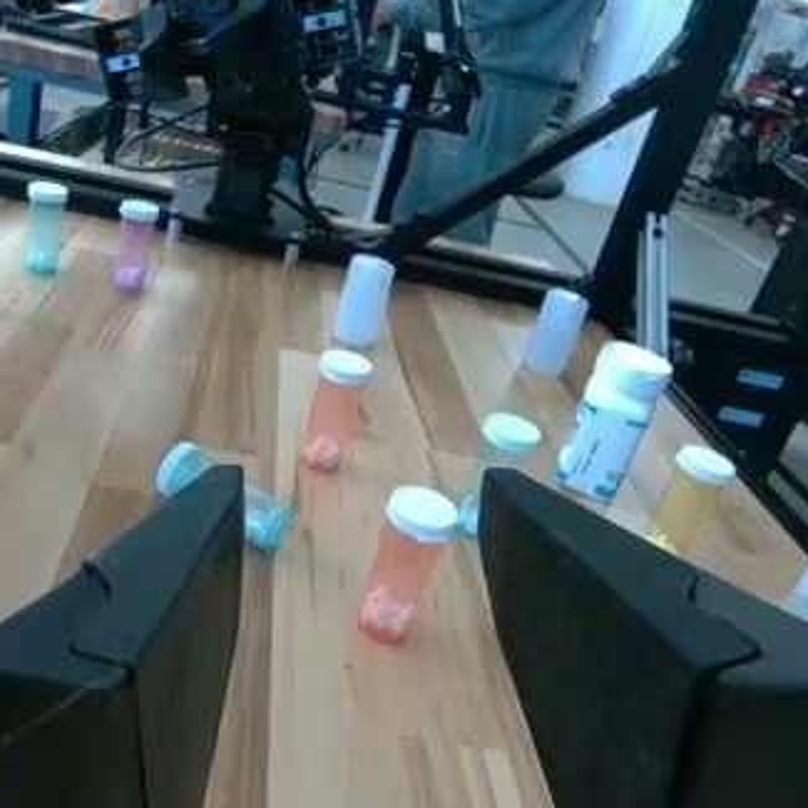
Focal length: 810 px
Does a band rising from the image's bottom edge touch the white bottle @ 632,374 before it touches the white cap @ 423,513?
no
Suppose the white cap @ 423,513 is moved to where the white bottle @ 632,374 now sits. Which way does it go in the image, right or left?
right
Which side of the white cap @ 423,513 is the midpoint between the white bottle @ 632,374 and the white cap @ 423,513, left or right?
right
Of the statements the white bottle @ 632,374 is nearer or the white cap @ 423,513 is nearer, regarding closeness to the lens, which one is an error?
the white bottle is nearer
